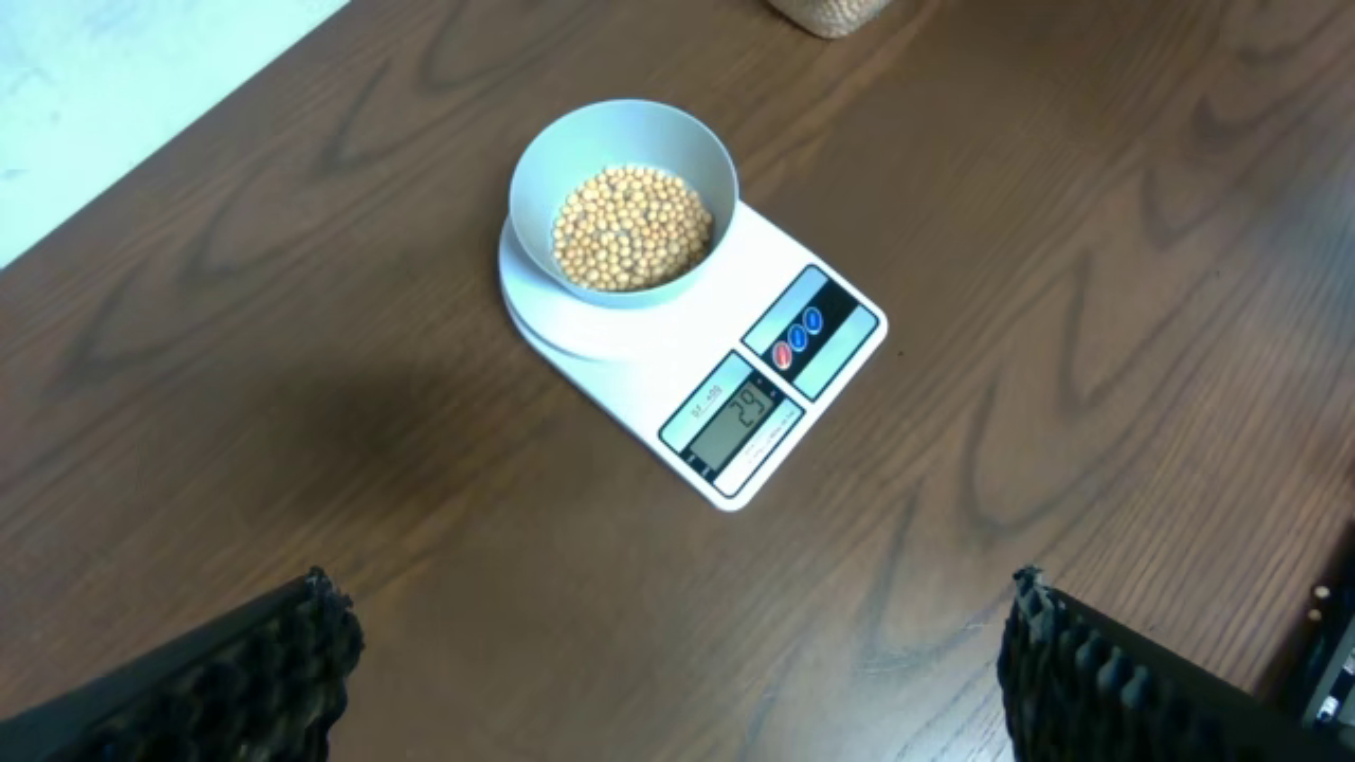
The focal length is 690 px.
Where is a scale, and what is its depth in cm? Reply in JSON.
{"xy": [716, 369], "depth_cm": 39.6}
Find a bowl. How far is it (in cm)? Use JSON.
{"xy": [638, 134], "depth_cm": 39.7}
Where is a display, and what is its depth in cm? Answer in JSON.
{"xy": [746, 411], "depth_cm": 39.2}
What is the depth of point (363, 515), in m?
0.39
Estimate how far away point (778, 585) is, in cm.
37.8
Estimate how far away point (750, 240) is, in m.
0.42
